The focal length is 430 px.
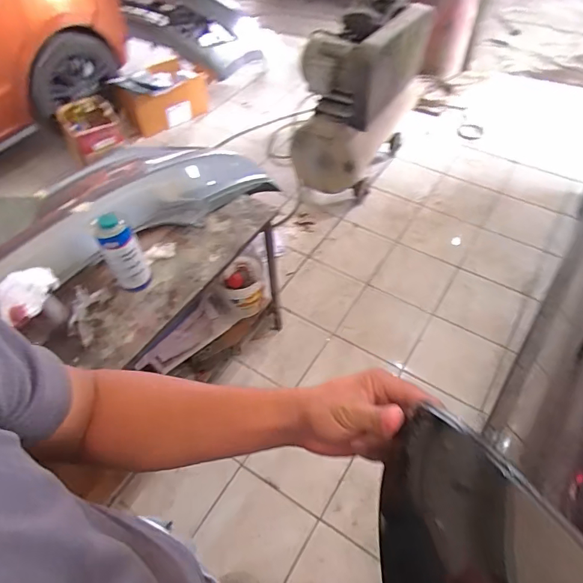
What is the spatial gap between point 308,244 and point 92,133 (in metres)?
1.46

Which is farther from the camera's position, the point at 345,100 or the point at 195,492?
the point at 345,100

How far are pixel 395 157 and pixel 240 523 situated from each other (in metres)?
2.21

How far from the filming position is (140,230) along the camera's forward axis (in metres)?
1.26

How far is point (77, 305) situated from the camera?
1.02 metres

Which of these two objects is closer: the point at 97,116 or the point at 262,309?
the point at 262,309

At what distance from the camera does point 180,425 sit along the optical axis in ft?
1.32

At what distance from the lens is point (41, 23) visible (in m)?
2.26

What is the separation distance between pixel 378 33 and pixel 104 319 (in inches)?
66.45

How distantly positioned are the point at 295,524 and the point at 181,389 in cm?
116.3

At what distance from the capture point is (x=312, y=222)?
7.594ft

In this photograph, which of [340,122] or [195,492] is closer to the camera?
[195,492]

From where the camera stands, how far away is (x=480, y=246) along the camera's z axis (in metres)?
2.07

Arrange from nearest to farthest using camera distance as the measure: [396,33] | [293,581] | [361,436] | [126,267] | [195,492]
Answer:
[361,436] < [126,267] < [293,581] < [195,492] < [396,33]

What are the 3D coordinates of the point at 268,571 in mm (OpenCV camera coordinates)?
(-70, 844, 1306)

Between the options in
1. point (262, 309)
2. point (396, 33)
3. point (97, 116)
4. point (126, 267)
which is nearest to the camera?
point (126, 267)

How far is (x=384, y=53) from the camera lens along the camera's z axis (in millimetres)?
1770

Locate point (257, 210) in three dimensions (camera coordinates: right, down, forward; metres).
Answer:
(-0.104, -0.248, 1.328)

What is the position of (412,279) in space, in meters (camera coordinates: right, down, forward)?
(0.552, -0.054, 1.980)

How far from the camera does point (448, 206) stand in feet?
7.72

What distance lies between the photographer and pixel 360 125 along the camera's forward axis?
2113 millimetres

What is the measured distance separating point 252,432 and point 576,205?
272.3 cm

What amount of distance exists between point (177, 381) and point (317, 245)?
5.868ft
